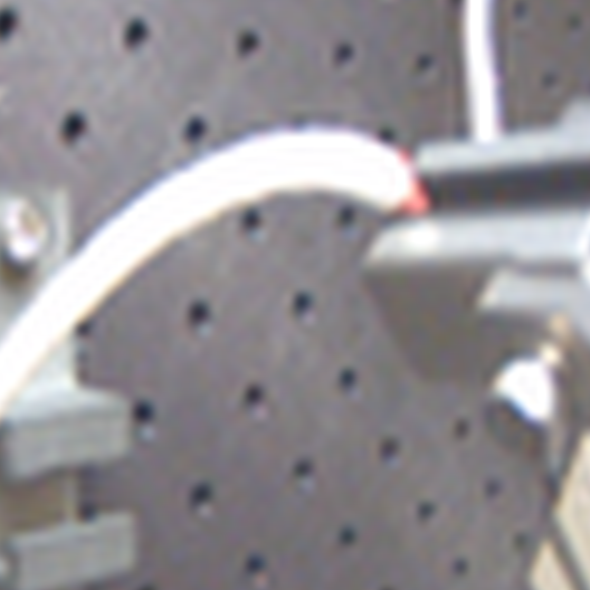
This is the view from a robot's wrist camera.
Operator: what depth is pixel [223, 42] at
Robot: 25.3 cm from the camera.
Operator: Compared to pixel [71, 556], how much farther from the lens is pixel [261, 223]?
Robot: By about 7.1 cm.
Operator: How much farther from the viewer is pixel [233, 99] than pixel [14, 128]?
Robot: It's 4.1 cm farther away.
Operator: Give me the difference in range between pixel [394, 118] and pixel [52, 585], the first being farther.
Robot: The gap is 10.5 cm.
